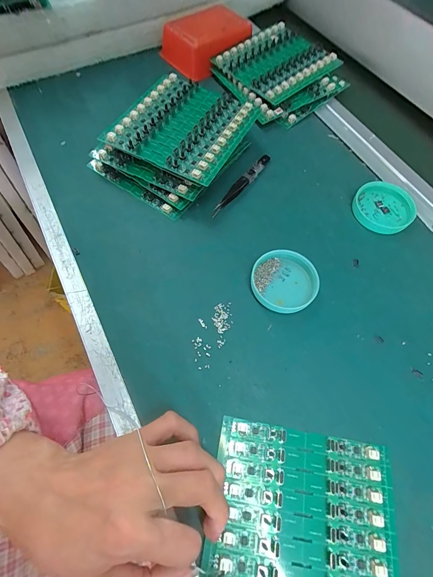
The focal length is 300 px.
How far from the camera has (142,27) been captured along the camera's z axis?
0.494 meters

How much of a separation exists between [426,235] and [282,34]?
38.7 centimetres

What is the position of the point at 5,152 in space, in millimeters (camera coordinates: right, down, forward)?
(-537, -347, 753)

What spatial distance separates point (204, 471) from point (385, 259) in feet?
0.911

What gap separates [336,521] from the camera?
216 mm

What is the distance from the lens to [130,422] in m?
0.241

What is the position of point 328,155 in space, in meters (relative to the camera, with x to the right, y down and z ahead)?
(0.149, -0.177, 0.392)

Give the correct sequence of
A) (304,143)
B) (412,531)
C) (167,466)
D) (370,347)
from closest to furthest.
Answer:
(167,466)
(412,531)
(370,347)
(304,143)

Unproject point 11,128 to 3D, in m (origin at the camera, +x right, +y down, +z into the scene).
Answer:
(-0.259, -0.202, 0.374)

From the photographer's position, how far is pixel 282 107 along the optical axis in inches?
16.15

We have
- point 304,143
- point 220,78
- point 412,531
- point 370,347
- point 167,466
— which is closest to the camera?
point 167,466

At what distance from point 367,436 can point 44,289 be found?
3.777ft

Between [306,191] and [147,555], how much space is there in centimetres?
36.5

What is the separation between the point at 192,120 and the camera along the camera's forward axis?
35.6 centimetres

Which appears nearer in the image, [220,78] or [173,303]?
[173,303]

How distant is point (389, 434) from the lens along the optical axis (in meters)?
0.245

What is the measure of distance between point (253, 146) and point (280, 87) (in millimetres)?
102

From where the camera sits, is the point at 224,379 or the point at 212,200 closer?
the point at 224,379

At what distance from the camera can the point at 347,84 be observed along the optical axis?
0.445 meters

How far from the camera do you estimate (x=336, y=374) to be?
0.869ft

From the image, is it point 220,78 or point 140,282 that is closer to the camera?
point 140,282

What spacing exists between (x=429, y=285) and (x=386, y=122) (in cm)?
34.4

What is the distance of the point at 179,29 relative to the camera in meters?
0.466
